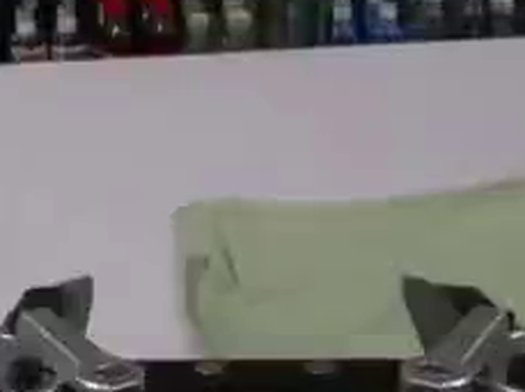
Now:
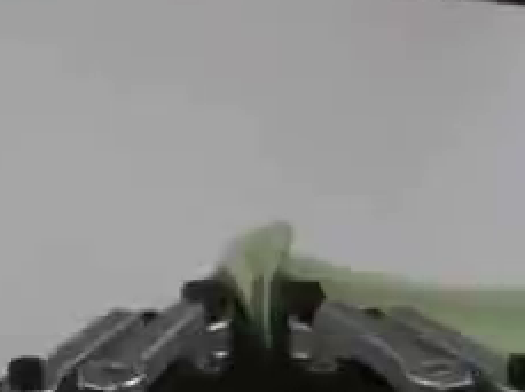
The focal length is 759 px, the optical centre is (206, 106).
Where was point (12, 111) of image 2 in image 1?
[145, 238]
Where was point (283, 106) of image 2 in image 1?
[438, 190]
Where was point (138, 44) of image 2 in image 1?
[271, 144]
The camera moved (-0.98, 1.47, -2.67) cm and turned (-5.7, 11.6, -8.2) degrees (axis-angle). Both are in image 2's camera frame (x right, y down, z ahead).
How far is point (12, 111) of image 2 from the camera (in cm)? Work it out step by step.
In image 1: (145, 238)
Lens distortion: small
Without the rotation = (145, 238) rotated by (5.7, -11.6, 8.2) degrees = (-26, 143)
Shift in x = -26 - 12 = -38 px
Pixels from centre = -26 - 206 = -232 px
Depth = (focal length * move right - pixels from centre * move ahead) / shift = (759 * (-0.98) - (-232) * (-2.67)) / (-38) = (-743.82 - 619.44) / (-38) = -1363.26 / (-38) = 35.9 cm
